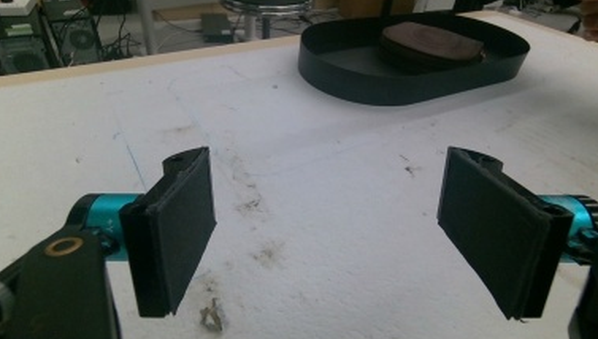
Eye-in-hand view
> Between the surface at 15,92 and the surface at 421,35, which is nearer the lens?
The surface at 15,92, I think.
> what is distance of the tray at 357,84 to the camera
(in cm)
I'd say 31.4cm.
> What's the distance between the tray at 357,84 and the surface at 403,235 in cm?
15.9cm or so.
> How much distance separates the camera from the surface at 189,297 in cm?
The surface at 189,297 sits about 16.5cm away.
